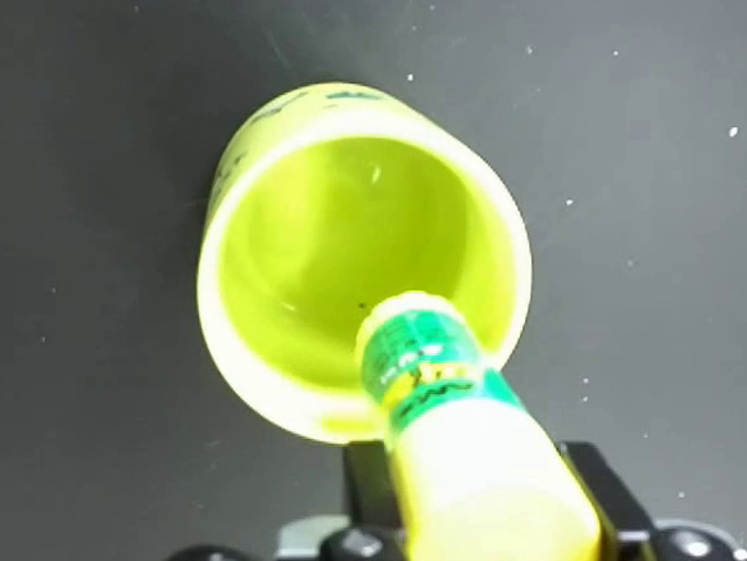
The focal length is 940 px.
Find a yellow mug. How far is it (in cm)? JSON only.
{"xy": [361, 215], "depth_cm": 32.2}
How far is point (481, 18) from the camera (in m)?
0.303
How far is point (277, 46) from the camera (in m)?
0.303
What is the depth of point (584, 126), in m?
0.318
